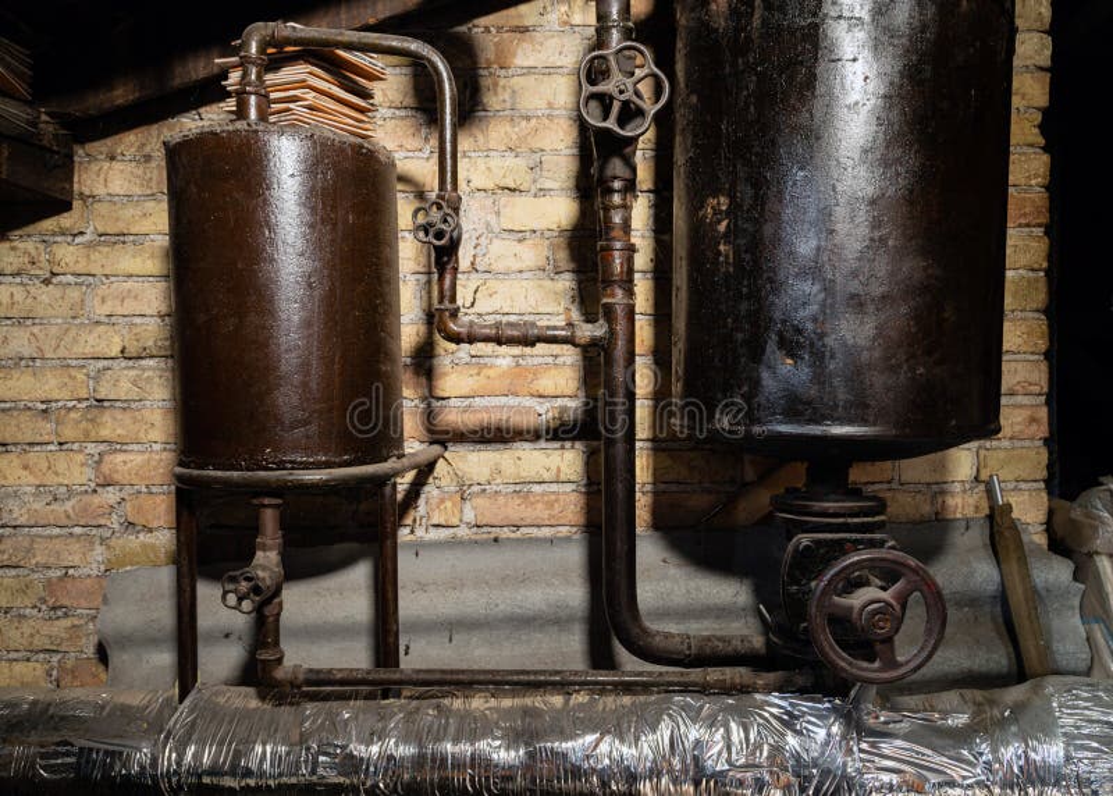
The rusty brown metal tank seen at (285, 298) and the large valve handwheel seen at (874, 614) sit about 101 centimeters from each other.
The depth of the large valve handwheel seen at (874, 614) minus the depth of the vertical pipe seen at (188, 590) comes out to -20 centimeters.
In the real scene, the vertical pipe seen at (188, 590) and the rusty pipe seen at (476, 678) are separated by 53 centimeters, point to point.
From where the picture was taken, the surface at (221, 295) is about 126 centimeters away.
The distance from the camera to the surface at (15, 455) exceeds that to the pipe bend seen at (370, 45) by 26 centimeters.
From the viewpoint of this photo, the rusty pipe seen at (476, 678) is 137 centimeters away.
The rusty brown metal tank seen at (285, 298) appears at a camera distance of 126 centimeters.
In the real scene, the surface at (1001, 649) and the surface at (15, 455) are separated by 197 centimeters, point to point.
